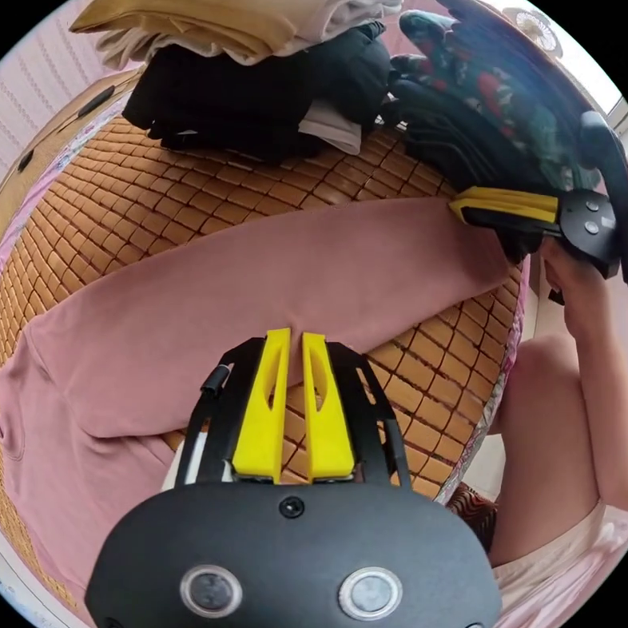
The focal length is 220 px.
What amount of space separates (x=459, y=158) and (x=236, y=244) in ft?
0.99

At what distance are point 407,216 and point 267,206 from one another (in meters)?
0.16

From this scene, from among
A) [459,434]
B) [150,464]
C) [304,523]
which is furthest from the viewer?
[459,434]

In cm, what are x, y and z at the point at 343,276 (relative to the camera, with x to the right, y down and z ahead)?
(2.7, -3.5, 20.6)

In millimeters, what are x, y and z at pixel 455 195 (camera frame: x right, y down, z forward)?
(199, -169, 258)

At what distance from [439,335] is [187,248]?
26.9 cm

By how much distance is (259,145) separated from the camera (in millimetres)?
224

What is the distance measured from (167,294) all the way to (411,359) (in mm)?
242

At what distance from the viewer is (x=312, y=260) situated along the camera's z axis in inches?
8.11

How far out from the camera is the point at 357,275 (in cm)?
20.8

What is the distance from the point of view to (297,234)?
0.692ft

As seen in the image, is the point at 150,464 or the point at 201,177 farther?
the point at 201,177

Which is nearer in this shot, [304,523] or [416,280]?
[304,523]

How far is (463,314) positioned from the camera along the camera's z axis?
22.2 centimetres

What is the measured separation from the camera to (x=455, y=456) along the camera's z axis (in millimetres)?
183

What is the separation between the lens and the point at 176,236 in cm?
21.2

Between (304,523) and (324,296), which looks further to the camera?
(324,296)

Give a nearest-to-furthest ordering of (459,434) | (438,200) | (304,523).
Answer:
1. (304,523)
2. (459,434)
3. (438,200)

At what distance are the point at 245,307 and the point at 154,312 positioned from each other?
92 mm

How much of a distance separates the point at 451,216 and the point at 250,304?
0.27 metres

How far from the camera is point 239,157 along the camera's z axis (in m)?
0.25

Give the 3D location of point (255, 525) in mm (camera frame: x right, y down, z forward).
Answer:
(-13, 50, 37)

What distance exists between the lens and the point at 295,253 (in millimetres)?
206
